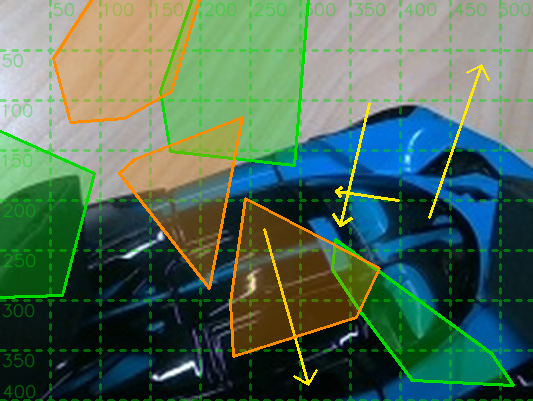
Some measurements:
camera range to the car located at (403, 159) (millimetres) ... 122
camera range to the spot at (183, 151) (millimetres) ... 156
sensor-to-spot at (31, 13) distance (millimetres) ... 194
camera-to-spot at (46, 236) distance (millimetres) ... 74
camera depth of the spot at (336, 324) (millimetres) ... 95
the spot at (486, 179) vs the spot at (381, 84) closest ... spot at (486, 179)
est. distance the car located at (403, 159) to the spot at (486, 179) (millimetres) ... 18
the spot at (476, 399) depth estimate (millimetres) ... 91
